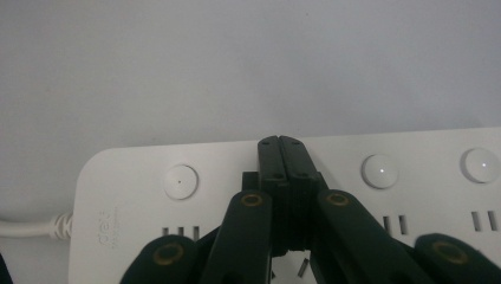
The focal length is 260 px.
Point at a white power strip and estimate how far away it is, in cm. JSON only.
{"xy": [155, 192], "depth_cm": 10.9}
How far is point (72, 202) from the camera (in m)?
0.14
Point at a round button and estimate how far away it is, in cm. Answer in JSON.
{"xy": [379, 170], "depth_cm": 10.7}
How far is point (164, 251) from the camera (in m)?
0.05
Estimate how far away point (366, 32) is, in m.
0.16
